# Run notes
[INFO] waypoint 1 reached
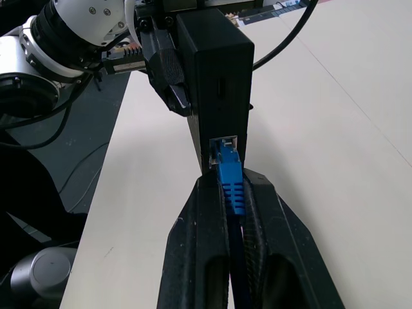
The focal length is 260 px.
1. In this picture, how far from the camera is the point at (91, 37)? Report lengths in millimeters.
Approx. 207 mm
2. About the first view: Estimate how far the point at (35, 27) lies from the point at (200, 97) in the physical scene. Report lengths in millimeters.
Approx. 200 mm
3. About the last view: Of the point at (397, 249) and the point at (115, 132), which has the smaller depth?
The point at (397, 249)
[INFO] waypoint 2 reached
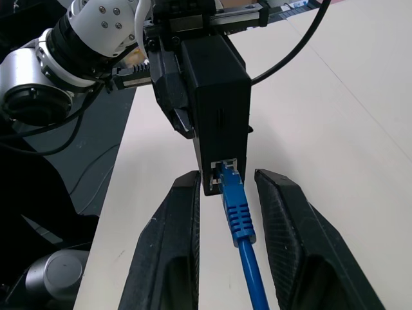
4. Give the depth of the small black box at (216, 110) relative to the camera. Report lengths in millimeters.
Approx. 100 mm
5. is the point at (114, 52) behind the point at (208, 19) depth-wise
Yes
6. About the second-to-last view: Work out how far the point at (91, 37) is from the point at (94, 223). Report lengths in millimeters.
Approx. 209 mm
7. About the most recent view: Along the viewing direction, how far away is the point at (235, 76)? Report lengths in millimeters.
Approx. 96 mm
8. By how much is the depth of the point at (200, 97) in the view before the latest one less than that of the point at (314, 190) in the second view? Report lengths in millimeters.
197 mm
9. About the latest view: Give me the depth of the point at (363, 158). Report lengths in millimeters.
Approx. 296 mm
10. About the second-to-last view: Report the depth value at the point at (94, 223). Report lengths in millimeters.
Approx. 307 mm
